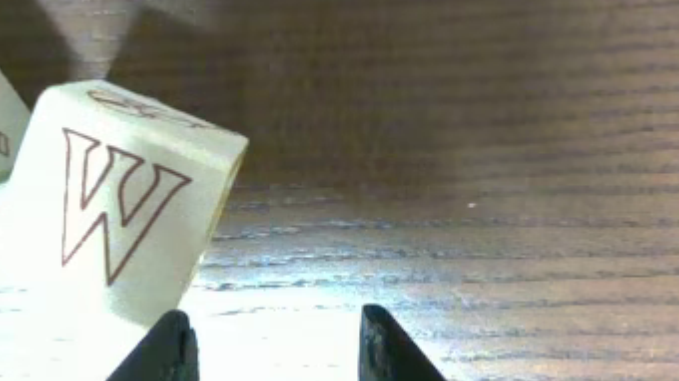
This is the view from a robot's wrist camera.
> The surface at (330, 40) is how far from the surface at (628, 266)? (Unit: centimeters) Roughly is fine.
around 7 cm
> Please tell me the depth of the surface at (244, 206) as seen from the camera. (Unit: centimeters) Roughly is fine.
around 13 cm
> The surface at (678, 22) is how far from the camera? (Unit: centimeters) Roughly is fine.
around 12 cm
> In the actual world, the surface at (678, 22) is how far from the surface at (458, 206)? (Unit: centimeters) Roughly is fine.
around 5 cm
> Checking: how far is the surface at (330, 40) from my camera right now? (Unit: centimeters) Roughly is fine.
around 12 cm
> Give an estimate of the distance between the surface at (244, 206) and the surface at (26, 376). (Unit: centimeters) Roughly is fine.
around 6 cm
> Can you tell if the surface at (458, 206) is more than 8 cm away from the camera? (Y/N)
Y
> I want to know how far the surface at (410, 40) is from the camera. (Unit: centimeters) Roughly is fine.
around 12 cm
